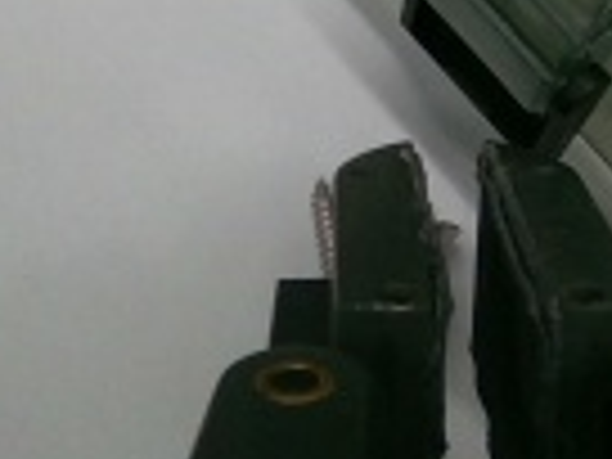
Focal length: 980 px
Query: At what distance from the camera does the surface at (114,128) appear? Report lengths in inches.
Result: around 5.0in
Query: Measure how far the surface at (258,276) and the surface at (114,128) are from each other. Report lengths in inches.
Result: around 1.1in
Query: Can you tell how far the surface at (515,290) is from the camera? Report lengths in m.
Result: around 0.079m
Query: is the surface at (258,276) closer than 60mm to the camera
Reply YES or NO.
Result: NO
